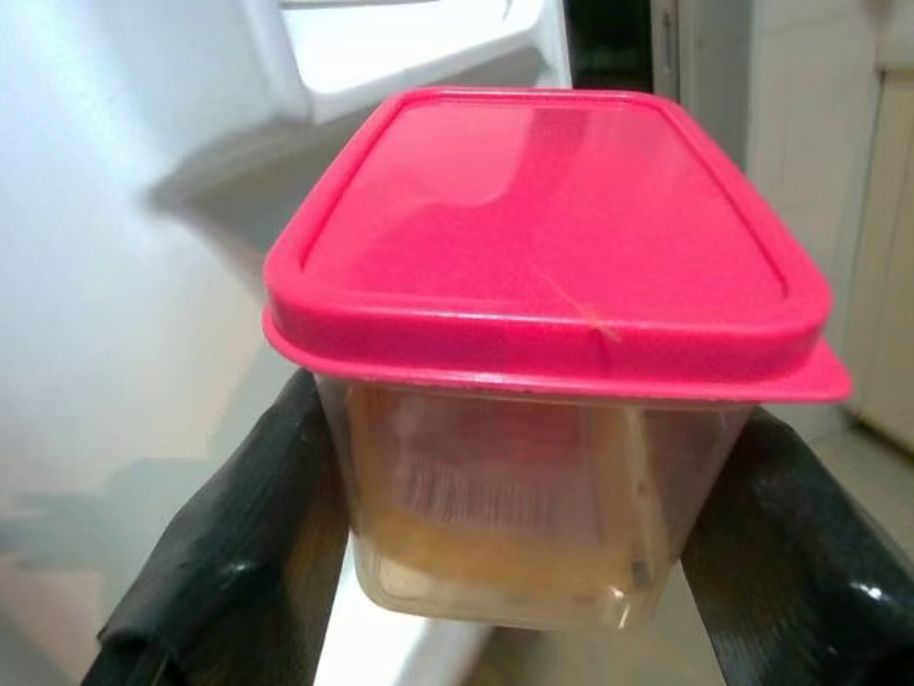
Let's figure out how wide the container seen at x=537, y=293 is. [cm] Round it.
7 cm.
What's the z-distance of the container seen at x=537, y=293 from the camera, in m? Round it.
0.06 m.
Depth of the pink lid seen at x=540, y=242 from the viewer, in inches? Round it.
3 in.
